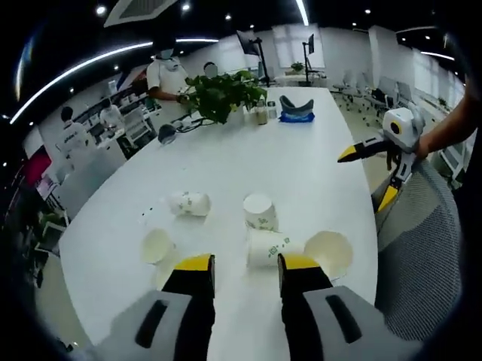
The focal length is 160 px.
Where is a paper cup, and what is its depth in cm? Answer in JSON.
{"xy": [260, 213], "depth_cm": 25.7}
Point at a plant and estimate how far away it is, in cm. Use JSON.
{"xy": [216, 95], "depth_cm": 60.3}
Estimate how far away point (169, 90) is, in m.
1.139
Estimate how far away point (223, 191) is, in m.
0.440
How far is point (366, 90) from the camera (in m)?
2.485
